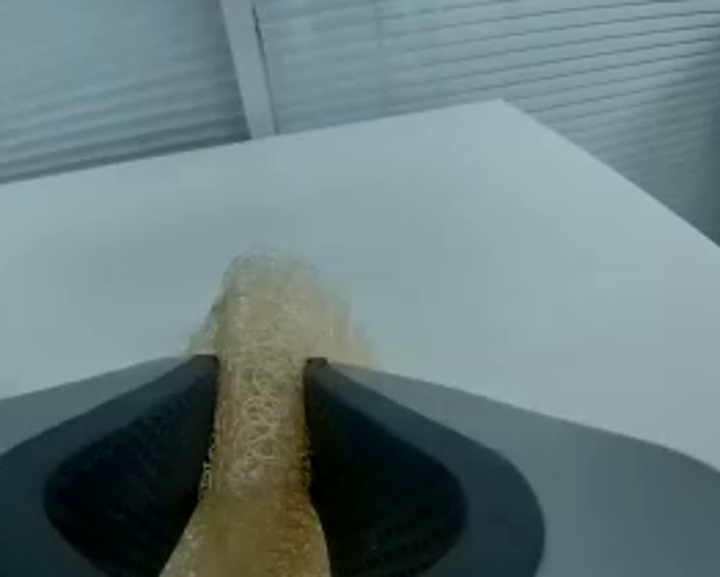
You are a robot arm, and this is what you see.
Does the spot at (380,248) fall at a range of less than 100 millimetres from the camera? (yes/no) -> No
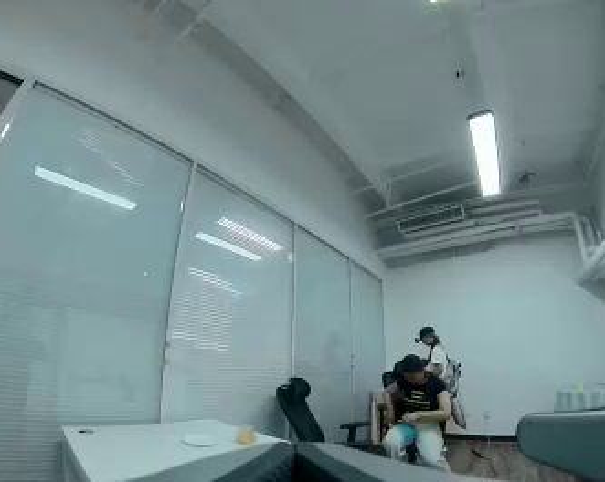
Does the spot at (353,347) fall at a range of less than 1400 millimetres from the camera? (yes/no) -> No
